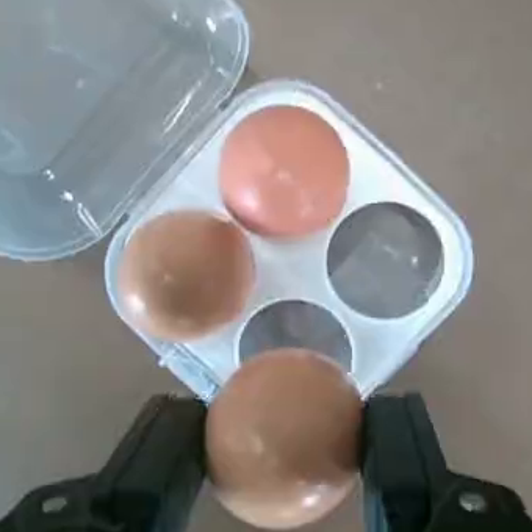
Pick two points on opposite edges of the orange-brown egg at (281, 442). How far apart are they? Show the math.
Actual size ≈ 3.8 cm
Edges: (275, 530), (289, 349)
Apparent size = √((289 - 275)² + (530 - 349)²) = 182 px
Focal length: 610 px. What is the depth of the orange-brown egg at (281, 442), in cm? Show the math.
Distance = focal length · actual size / apparent size = 610 · 3.8 / 182 = 12.7 cm
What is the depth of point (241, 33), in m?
0.19
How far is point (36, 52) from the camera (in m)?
0.17
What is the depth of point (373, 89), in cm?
23.2
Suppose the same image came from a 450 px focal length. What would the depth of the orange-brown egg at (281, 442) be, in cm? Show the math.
Distance = focal length · actual size / apparent size = 450 · 3.8 / 182 = 9.4 cm
